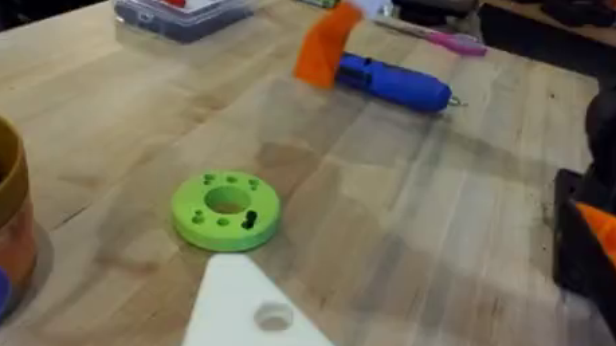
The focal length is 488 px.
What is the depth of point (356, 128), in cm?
58.3
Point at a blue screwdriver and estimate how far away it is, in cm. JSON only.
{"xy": [395, 85], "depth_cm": 62.6}
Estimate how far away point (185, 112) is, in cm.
54.0
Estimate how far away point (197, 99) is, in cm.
56.5
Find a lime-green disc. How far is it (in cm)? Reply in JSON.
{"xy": [228, 210], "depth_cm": 42.1}
